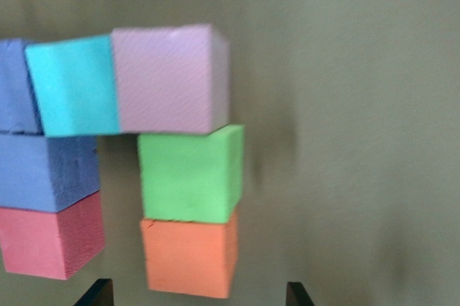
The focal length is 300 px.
Q: If I put my fingers on the left side of the end orange block @ column 190, row 254, from the camera's view, are they between the end orange block @ column 190, row 254 and the partial digit @ column 75, row 95?
A: yes
Q: Suppose this photo were printed on window glass so it reads correctly from indoors. Seen from outdoors, is the end orange block @ column 190, row 254 to the right or left of the partial digit @ column 75, row 95?
A: left
